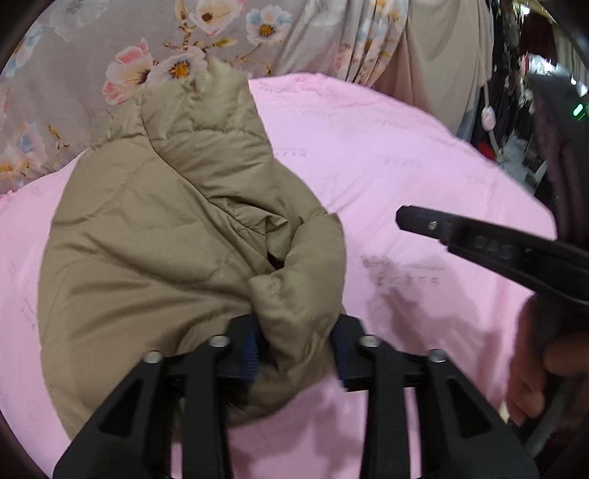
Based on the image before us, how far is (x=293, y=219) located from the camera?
137mm

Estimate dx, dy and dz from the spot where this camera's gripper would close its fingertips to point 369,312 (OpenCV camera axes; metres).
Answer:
(0.066, 0.030, 0.052)

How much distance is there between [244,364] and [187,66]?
77.3 centimetres

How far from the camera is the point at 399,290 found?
7.66 inches

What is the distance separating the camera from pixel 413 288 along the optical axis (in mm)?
195

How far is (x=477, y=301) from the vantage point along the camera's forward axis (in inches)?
6.99

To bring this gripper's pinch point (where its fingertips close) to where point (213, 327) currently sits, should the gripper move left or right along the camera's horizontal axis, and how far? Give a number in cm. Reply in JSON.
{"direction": "left", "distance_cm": 4.3}

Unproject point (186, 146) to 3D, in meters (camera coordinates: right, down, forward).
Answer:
(-0.070, -0.060, 0.126)

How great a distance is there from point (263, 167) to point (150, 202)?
2.98 inches

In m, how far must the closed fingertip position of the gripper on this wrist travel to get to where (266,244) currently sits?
0.035

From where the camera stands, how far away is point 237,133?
13.5 cm

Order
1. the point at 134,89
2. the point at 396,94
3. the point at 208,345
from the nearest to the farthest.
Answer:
1. the point at 208,345
2. the point at 134,89
3. the point at 396,94

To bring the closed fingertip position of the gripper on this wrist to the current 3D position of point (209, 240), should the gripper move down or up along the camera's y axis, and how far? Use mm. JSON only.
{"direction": "up", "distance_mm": 34}

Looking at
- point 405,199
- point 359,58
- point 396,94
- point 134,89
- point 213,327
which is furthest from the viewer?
point 396,94

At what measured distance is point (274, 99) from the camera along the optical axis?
603 mm

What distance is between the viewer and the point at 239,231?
0.416 feet

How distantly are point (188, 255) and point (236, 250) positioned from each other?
2.8cm

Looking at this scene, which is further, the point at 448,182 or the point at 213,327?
the point at 448,182

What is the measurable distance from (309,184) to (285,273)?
228 mm

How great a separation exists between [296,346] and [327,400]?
0.309ft

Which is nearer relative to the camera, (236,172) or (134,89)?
(236,172)

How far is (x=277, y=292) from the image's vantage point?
9.1 centimetres

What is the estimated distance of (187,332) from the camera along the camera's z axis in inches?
4.13

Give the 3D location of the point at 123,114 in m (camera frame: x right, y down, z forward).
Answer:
(-0.158, -0.116, 0.140)

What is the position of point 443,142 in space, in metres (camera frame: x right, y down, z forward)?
(0.394, -0.255, 0.459)

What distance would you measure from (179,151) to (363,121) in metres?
0.506

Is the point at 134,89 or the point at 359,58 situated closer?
the point at 134,89
